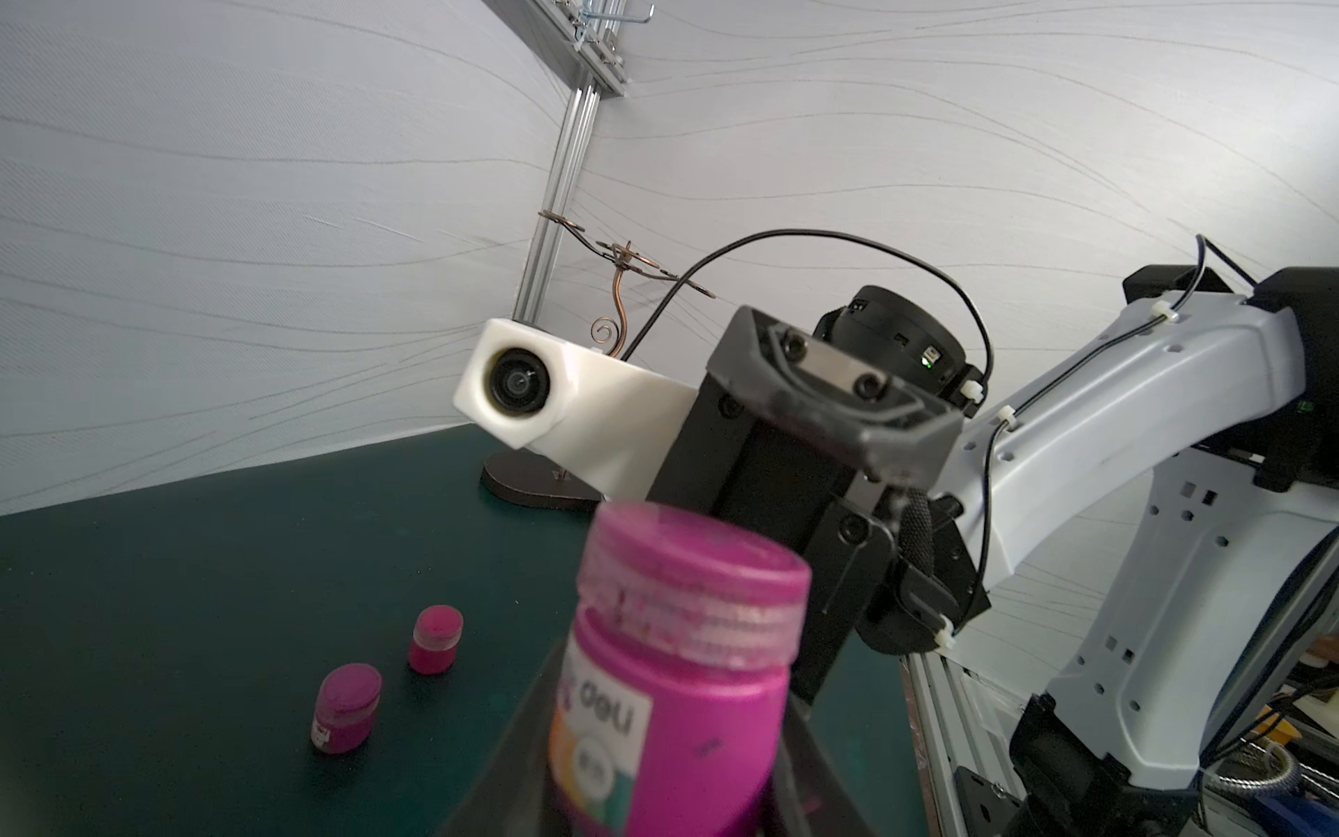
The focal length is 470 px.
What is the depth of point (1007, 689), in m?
0.612
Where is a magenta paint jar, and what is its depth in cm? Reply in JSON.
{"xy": [690, 612], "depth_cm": 6.2}
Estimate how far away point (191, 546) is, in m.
0.379
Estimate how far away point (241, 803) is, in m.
0.247
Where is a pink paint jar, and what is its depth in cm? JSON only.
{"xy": [351, 687], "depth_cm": 28.7}
